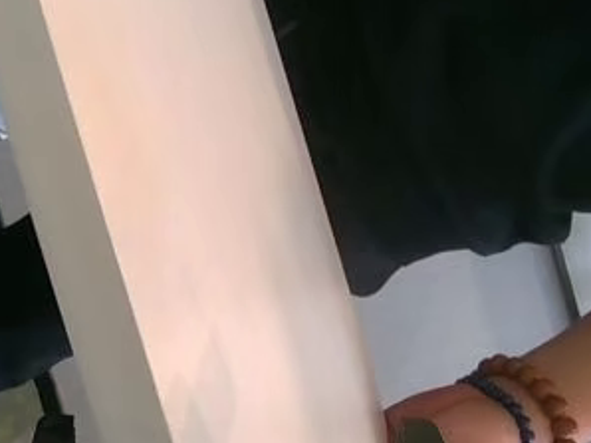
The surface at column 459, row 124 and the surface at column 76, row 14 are 433 millimetres apart.
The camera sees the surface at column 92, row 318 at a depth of 152 millimetres.
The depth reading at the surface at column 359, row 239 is 653 millimetres.
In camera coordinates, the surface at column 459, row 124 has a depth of 567 millimetres.
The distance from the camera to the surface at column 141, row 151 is 185 millimetres.
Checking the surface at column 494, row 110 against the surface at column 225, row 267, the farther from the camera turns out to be the surface at column 494, row 110.
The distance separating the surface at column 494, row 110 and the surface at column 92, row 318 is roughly 447 millimetres.
